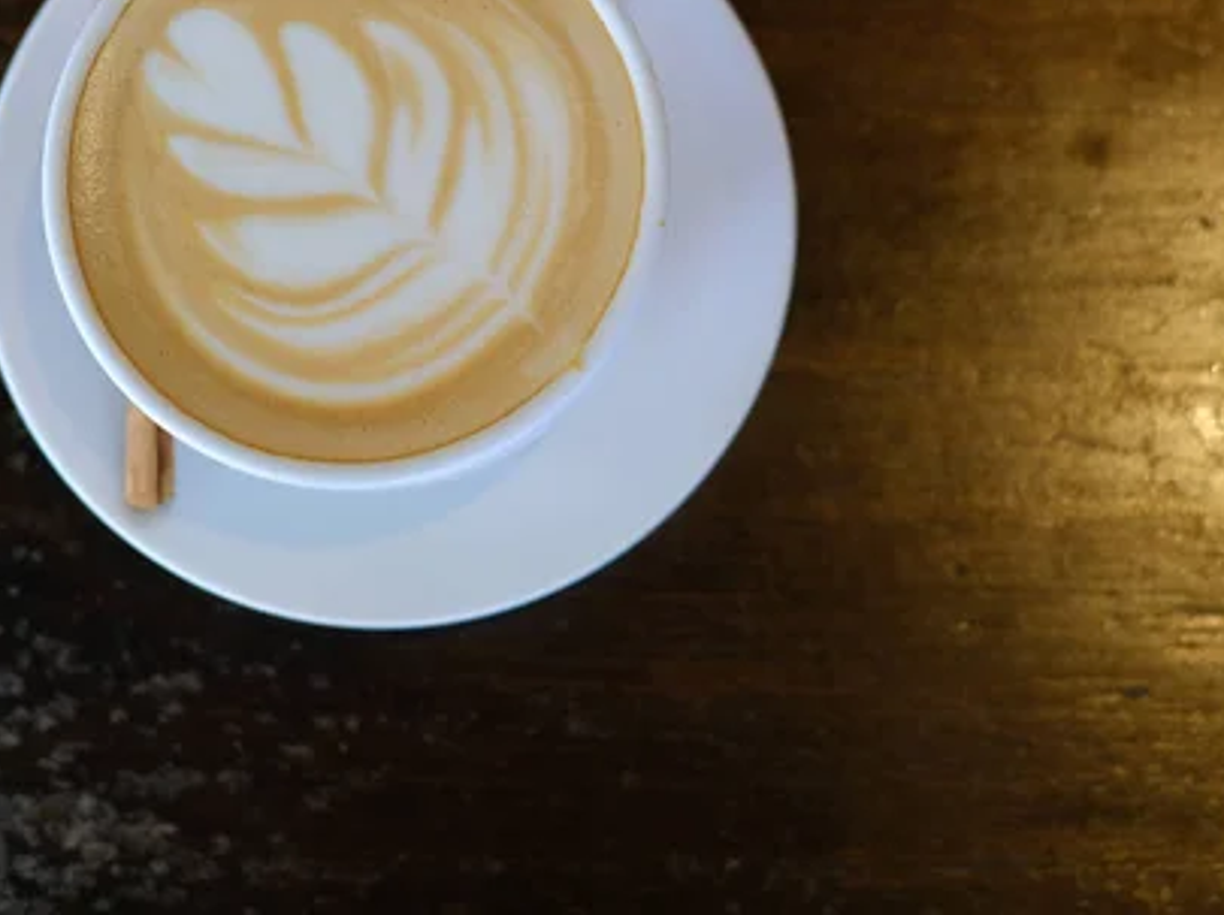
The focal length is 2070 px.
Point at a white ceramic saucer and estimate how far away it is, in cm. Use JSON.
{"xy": [527, 490], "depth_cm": 37.3}
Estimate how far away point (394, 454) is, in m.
0.346
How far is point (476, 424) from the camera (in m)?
0.349
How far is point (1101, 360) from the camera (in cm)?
41.6
